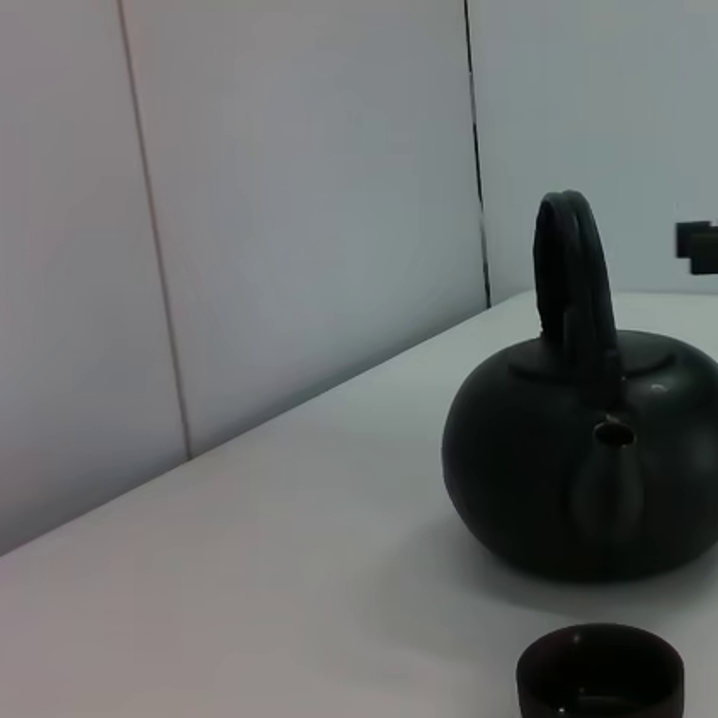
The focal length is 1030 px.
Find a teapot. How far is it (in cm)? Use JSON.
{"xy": [599, 472], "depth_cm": 37.7}
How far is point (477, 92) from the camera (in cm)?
93.0
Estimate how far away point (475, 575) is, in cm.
44.2
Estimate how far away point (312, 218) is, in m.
0.73
